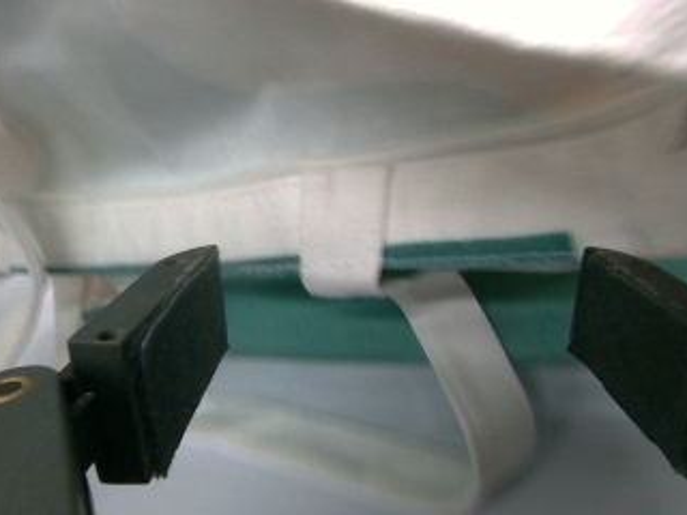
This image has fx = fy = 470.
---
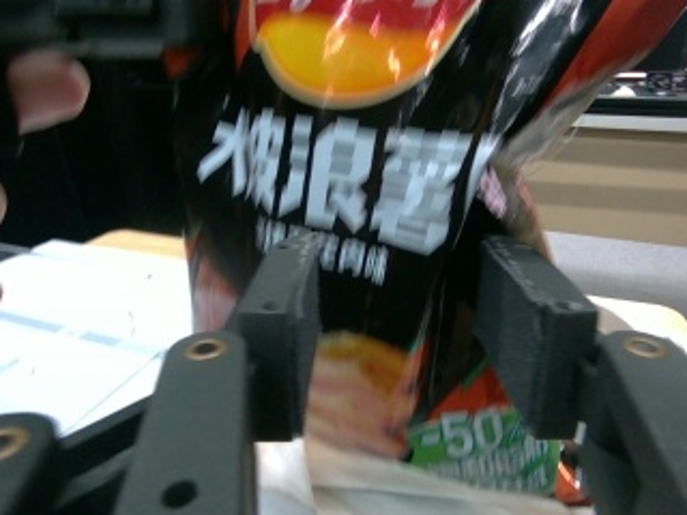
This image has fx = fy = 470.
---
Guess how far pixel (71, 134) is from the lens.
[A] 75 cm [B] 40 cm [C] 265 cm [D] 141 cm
D
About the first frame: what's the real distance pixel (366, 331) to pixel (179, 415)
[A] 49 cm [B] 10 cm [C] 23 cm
B
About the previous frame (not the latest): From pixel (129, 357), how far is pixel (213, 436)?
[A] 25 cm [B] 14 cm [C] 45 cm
B
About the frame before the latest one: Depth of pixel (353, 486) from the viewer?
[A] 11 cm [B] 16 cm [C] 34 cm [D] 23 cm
B
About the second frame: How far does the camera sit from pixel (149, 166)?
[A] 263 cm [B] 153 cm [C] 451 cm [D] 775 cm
B
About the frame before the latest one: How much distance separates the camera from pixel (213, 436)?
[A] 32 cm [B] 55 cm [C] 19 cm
C
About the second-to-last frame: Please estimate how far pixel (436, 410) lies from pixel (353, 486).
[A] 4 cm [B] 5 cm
A
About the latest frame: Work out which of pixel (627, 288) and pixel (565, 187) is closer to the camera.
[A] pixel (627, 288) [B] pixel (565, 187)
B
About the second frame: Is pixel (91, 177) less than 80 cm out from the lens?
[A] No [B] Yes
A
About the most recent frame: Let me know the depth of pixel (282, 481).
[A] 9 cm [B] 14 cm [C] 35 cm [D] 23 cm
D
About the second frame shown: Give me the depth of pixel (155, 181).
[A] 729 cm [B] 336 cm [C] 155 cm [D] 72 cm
C
